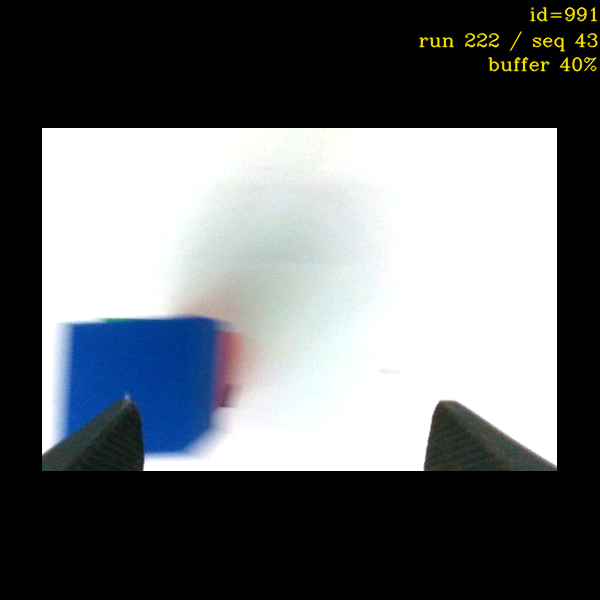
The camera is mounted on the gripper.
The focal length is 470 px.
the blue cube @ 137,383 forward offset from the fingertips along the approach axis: 2.3 inches
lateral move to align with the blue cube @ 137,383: 2.1 inches left
